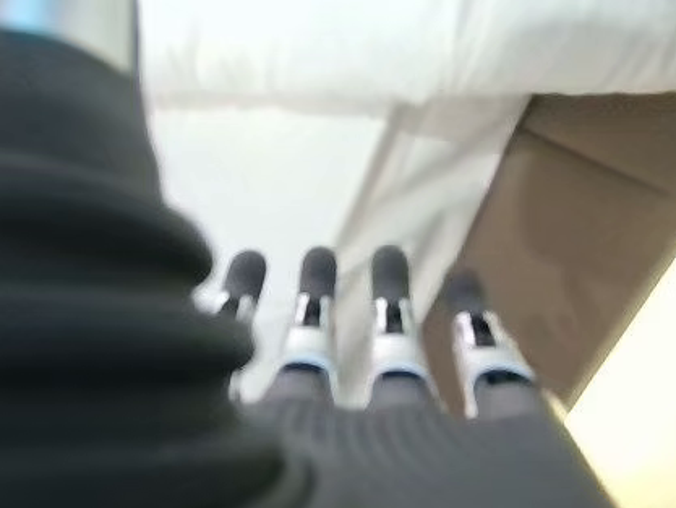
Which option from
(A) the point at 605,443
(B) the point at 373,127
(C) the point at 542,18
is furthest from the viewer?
(A) the point at 605,443

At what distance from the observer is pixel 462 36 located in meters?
0.379

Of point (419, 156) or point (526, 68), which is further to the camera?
point (419, 156)

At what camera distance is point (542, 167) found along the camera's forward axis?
1.793ft

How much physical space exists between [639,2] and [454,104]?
17.6cm

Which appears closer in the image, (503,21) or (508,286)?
(503,21)

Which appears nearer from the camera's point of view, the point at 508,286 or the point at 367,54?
the point at 367,54

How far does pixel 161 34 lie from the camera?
58.4cm

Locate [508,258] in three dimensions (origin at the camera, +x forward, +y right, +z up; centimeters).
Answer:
(58.0, 18.7, -0.2)

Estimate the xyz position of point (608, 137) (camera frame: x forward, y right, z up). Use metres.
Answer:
(0.503, 0.264, 0.117)

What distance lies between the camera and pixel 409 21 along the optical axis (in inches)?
15.35

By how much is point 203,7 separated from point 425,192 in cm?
31.5

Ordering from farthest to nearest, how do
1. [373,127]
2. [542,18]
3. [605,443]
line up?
[605,443] → [373,127] → [542,18]

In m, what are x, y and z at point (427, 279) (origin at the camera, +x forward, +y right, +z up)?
(0.622, 0.105, -0.028)

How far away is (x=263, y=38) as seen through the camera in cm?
48.1

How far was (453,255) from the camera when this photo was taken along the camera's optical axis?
24.27 inches

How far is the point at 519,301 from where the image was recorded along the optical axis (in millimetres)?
577

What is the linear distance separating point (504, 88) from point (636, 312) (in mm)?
285

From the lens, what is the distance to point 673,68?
1.265 feet

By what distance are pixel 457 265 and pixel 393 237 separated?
9.8 centimetres

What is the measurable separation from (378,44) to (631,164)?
0.901 ft

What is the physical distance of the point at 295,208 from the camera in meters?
0.586

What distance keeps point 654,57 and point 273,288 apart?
435 millimetres
